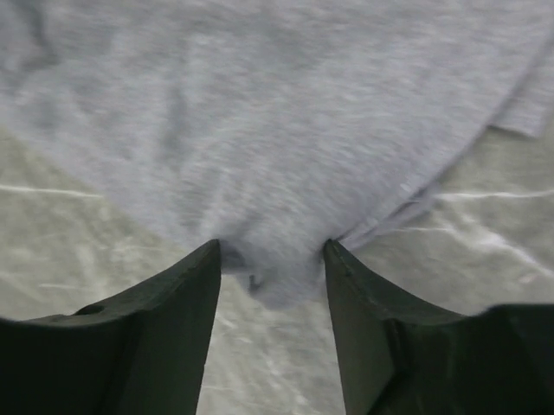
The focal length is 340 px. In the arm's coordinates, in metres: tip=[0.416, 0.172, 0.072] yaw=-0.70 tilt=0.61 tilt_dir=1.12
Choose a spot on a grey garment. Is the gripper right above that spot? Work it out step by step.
Grey garment: pixel (268, 127)
Spot straight below the gripper: (281, 230)
Error right in the picture: about -0.008 m
Error up in the picture: about 0.050 m
Picture right, in the arm's axes = (cos(yaw), sin(yaw)) = (cos(-0.70), sin(-0.70)) = (0.765, -0.644)
Picture up, in the arm's axes = (-sin(yaw), cos(yaw)) = (0.644, 0.765)
Move = error right * picture right + error up * picture up = -0.008 * (0.765, -0.644) + 0.050 * (0.644, 0.765) = (0.026, 0.043) m
New position = tip + move = (0.416, 0.172) + (0.026, 0.043) = (0.442, 0.215) m
Distance to move = sqrt(0.026^2 + 0.043^2) = 0.050 m
Lined up (within 0.02 m)? 0.050 >= 0.02, so no
